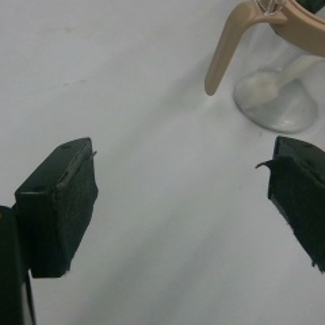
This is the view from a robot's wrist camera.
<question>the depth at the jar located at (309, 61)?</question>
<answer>Approx. 19.0 cm.</answer>
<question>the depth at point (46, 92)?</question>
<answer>Approx. 24.1 cm.</answer>
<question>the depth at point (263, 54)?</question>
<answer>Approx. 20.9 cm.</answer>
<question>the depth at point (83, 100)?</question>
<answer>Approx. 24.0 cm.</answer>
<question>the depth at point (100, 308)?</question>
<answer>Approx. 16.3 cm.</answer>
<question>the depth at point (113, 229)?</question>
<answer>Approx. 18.8 cm.</answer>
